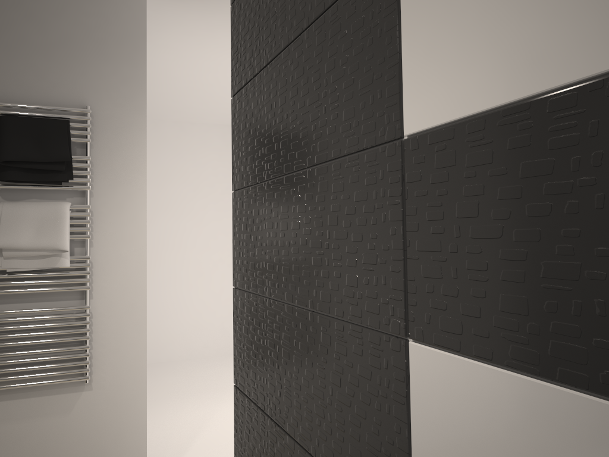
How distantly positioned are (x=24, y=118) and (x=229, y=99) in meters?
2.61

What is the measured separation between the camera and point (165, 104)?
4.94 meters

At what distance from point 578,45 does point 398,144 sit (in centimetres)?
30

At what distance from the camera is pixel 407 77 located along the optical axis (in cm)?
73

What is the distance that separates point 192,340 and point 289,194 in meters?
4.83

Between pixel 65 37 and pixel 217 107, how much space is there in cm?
262

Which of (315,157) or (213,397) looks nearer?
(315,157)

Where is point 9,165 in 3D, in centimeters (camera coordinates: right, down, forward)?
(-127, -20, 226)

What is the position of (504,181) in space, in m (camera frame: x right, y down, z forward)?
(0.21, -0.03, 0.56)

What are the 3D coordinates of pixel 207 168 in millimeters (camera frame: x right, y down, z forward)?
(-1057, -464, 5765)

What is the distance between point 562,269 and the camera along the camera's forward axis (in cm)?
49

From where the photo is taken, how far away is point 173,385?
4.60 metres

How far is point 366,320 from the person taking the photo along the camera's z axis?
2.73ft

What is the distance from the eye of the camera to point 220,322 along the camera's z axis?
5.73 metres

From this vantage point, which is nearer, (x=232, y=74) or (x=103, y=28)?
(x=232, y=74)

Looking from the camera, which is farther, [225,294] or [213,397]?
[225,294]

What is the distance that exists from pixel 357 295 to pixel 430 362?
20cm

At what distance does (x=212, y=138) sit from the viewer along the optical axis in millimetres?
5800

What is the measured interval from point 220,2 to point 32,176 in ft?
4.33

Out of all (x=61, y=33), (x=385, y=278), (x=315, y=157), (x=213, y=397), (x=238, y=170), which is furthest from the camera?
(x=213, y=397)

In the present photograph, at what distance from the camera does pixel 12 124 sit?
2.28 meters

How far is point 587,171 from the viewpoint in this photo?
0.47 metres

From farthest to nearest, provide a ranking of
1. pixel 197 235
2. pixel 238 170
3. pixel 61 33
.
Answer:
1. pixel 197 235
2. pixel 61 33
3. pixel 238 170
